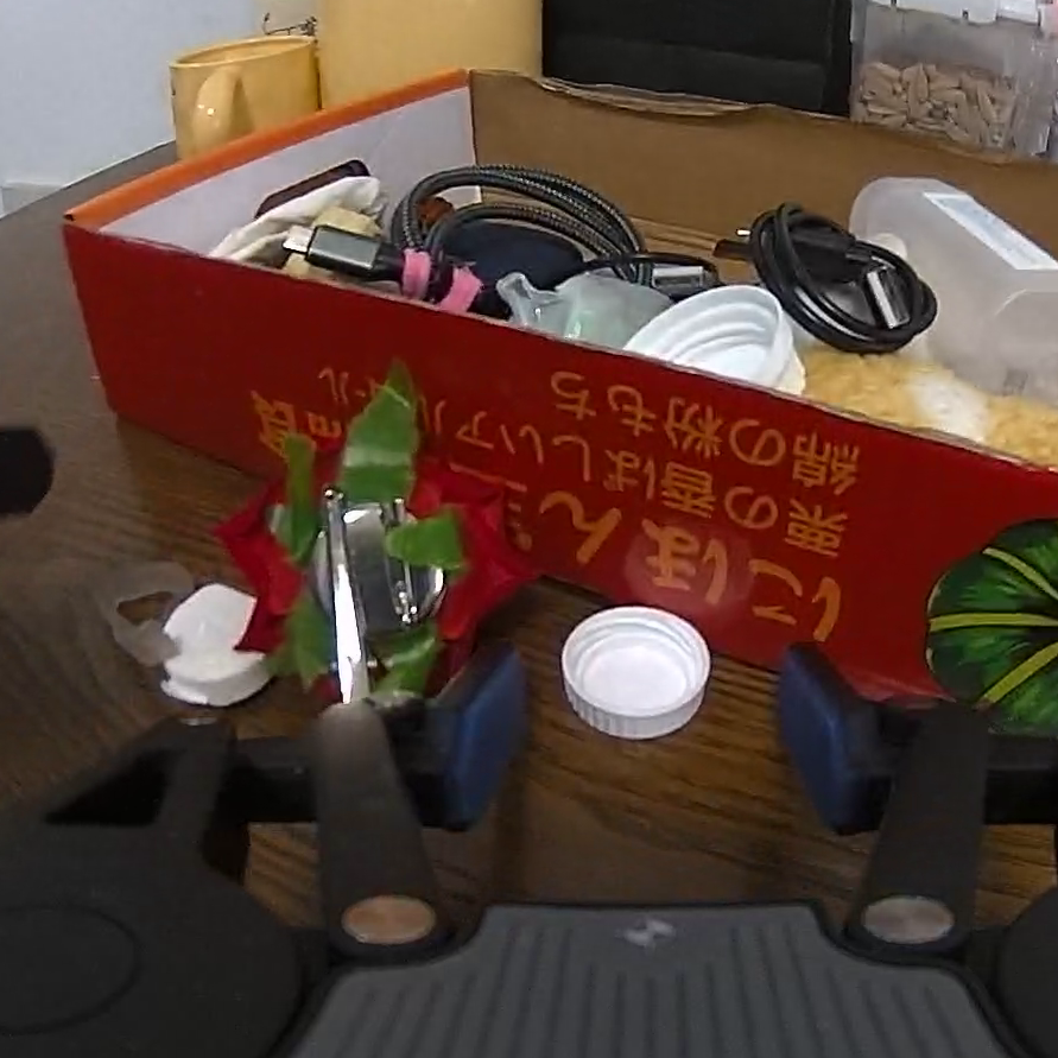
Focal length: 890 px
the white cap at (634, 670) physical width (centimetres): 3.0
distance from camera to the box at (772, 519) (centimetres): 16.0
